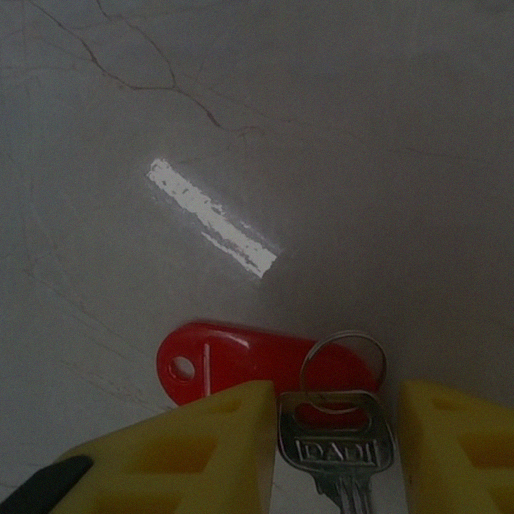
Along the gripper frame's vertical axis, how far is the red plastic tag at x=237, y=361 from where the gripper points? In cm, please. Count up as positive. 0.4
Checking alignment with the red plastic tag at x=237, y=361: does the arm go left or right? left
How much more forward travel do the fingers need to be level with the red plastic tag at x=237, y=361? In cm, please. 0.8
